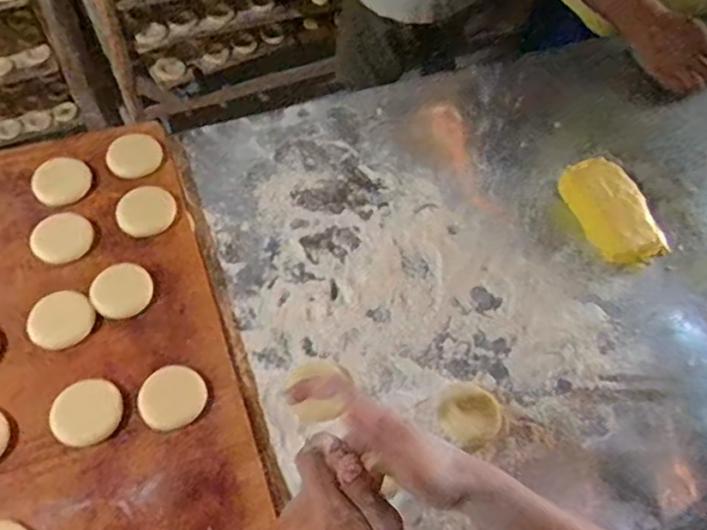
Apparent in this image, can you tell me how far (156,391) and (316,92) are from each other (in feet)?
4.908

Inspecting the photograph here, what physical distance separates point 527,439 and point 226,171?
0.476 metres

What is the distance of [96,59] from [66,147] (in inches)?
39.26

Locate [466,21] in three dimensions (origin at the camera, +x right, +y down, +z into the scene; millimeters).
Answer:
(240, -517, 1274)

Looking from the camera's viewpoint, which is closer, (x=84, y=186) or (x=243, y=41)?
(x=84, y=186)

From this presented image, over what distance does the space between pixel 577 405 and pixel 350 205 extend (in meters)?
0.350

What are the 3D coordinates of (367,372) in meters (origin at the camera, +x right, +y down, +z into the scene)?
(0.015, 0.115, 0.642)

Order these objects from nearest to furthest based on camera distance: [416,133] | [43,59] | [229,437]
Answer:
[229,437] → [416,133] → [43,59]

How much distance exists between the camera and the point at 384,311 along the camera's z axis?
67.9 centimetres

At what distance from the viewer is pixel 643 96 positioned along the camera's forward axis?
2.926 ft

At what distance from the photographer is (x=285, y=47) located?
5.929 feet

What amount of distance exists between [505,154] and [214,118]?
1.345m

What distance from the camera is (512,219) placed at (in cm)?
75.8

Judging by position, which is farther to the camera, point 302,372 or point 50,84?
point 50,84

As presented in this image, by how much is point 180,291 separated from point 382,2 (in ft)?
3.110

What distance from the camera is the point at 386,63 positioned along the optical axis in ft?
4.564

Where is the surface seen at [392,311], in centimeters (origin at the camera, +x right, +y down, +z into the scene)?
(4.4, 5.3, 68.1)

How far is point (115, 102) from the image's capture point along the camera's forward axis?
1.721m

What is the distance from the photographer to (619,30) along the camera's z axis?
93.5 centimetres

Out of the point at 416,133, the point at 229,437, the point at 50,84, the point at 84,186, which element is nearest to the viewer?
the point at 229,437

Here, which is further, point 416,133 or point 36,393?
point 416,133

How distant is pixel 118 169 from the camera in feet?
2.345

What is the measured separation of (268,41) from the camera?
5.878ft
